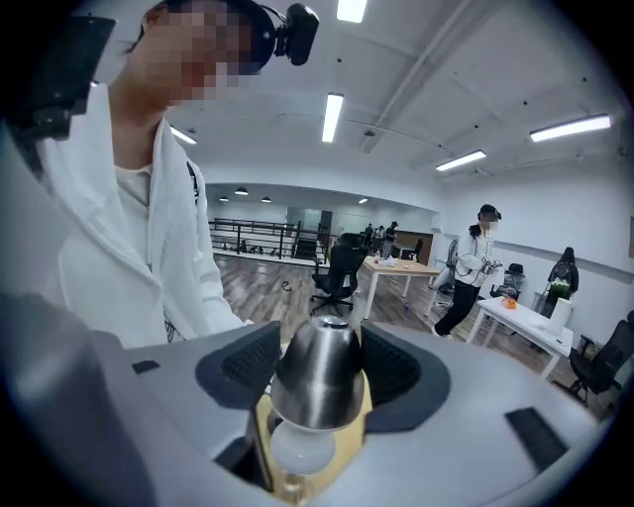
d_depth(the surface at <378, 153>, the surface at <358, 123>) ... 1.61 meters.
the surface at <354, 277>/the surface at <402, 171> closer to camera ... The surface at <354, 277>.
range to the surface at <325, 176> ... 3.80 meters.
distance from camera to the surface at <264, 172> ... 3.69 meters.
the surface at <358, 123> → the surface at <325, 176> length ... 1.81 meters.
